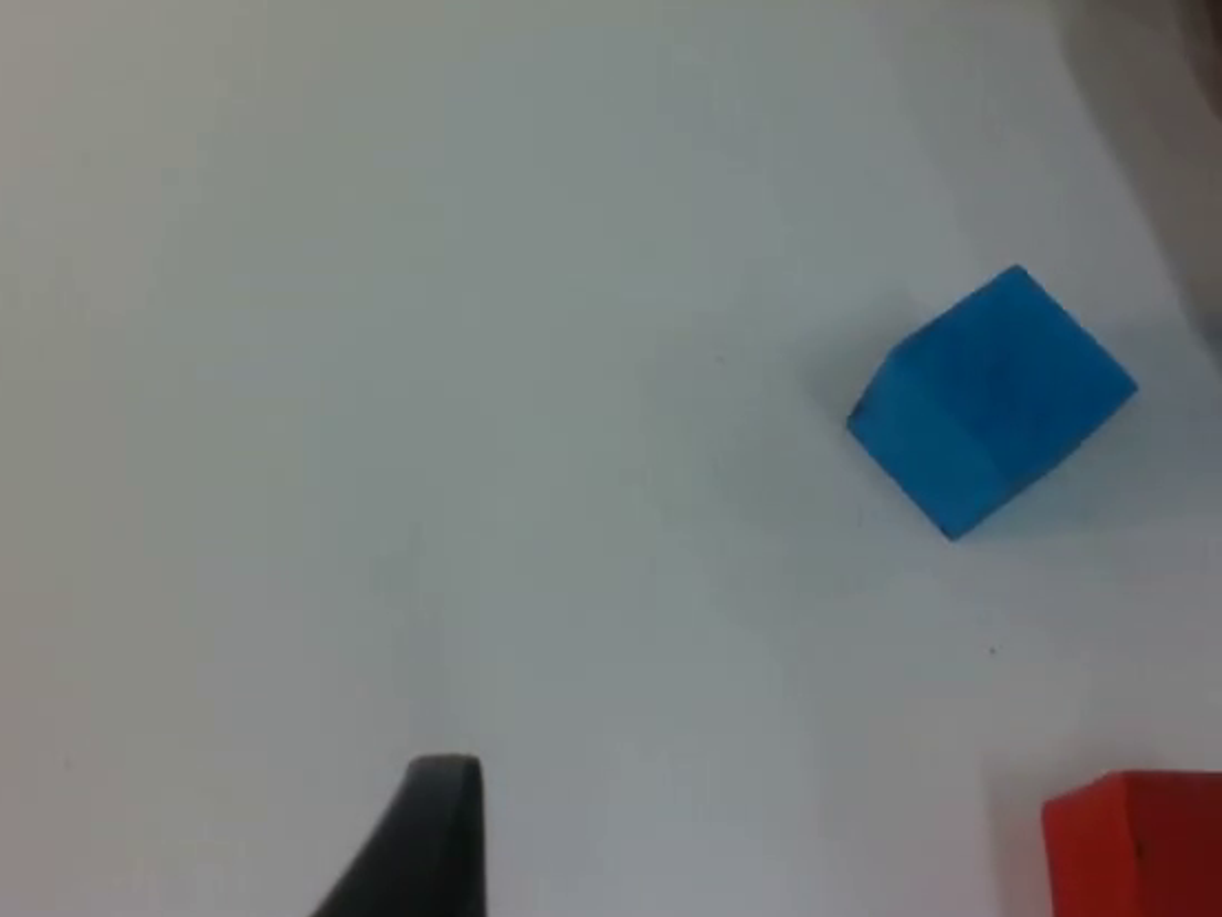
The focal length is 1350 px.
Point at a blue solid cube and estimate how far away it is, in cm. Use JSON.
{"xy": [984, 401], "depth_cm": 37.6}
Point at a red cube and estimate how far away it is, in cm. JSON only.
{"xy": [1130, 838], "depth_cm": 33.0}
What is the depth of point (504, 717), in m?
0.383
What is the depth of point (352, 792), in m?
0.372
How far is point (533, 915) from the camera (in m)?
0.361
